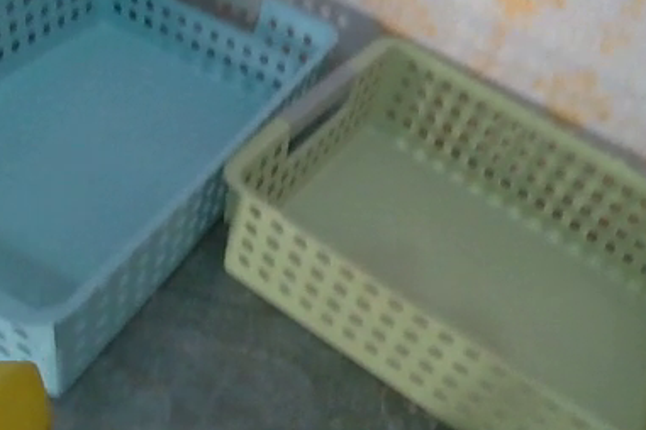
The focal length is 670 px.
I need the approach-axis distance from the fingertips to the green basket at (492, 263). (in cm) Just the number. 32.4
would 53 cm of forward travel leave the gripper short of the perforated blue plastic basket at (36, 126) no
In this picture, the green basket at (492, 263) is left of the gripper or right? right
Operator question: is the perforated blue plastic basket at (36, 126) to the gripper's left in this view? yes
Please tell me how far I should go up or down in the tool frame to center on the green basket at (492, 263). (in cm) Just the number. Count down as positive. 21.1
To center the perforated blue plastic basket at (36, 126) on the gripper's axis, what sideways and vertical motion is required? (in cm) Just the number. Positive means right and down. (-22.3, 10.9)
